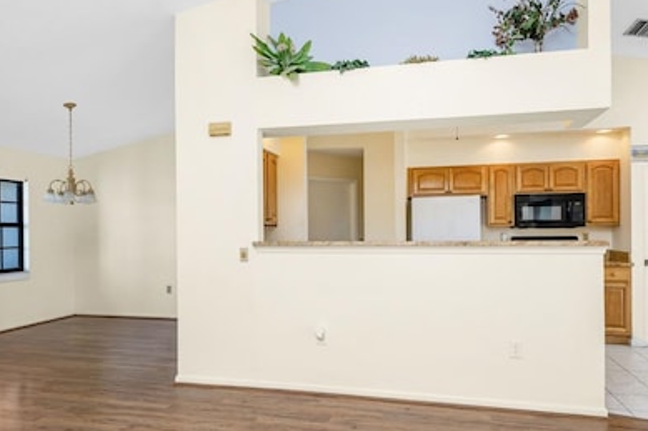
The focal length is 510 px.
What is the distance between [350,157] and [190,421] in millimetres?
5446

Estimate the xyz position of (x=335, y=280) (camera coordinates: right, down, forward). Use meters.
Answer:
(0.09, 0.48, 3.73)

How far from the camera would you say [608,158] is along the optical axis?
5.72 m

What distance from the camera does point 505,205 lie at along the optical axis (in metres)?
5.95

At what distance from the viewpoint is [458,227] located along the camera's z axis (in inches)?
234

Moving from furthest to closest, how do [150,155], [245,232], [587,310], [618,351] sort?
[150,155]
[618,351]
[245,232]
[587,310]

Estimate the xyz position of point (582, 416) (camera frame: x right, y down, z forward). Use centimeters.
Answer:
(166, 129, 321)

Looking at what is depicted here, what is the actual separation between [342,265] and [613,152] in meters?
3.86

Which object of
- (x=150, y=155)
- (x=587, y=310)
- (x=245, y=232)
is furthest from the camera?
(x=150, y=155)

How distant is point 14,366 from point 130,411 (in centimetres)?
193

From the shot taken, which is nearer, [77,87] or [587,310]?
[587,310]

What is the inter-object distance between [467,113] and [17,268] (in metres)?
6.14

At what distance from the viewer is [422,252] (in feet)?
11.7

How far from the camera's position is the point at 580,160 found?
580 cm

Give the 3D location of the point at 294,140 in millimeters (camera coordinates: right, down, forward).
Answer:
(-360, -902, 6178)

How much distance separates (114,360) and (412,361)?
9.57ft

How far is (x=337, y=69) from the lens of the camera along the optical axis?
12.3ft

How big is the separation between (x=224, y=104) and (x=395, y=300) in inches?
78.7

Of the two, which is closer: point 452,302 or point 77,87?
point 452,302

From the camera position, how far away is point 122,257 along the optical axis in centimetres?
738

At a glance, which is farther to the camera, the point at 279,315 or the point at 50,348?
the point at 50,348

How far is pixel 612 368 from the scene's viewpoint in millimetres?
4386

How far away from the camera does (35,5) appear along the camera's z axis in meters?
3.64
